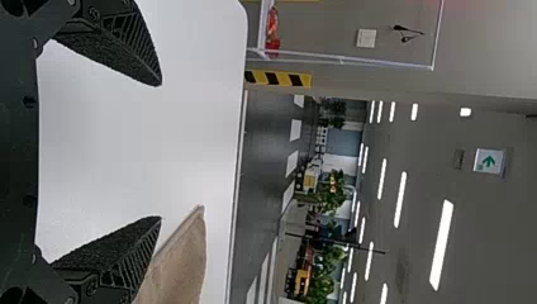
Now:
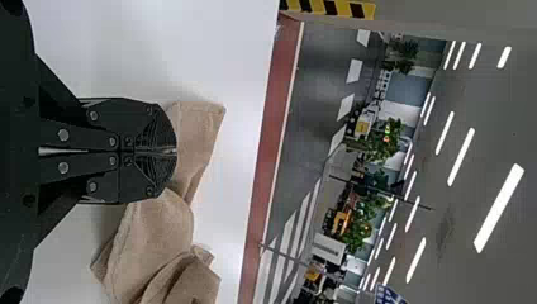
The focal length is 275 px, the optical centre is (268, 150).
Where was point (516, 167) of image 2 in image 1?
[446, 203]
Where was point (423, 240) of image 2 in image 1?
[384, 286]
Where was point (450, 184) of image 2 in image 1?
[396, 225]
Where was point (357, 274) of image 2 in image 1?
out of view
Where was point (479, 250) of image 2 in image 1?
[435, 287]
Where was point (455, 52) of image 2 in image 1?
[376, 109]
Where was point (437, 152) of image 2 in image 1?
[379, 197]
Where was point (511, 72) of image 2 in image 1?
[422, 123]
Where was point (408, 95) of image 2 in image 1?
[345, 147]
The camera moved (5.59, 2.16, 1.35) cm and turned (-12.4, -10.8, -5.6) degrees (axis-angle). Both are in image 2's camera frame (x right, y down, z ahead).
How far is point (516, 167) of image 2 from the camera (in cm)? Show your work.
Same point in image 1: (446, 203)
Lens distortion: small
With the camera's turn undone = (446, 203) rotated by (12.4, 10.8, 5.6) degrees = (520, 168)
Shift in x = 520 − 516 = 4 px, too small to triangulate
Depth ≈ 335.5 cm
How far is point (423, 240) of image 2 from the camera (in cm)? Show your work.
Same point in image 1: (384, 286)
Lens distortion: small
With the camera's turn undone = (384, 286) rotated by (12.4, 10.8, 5.6) degrees = (426, 240)
Shift in x = 426 − 423 = 3 px, too small to triangulate
Depth ≈ 649.8 cm
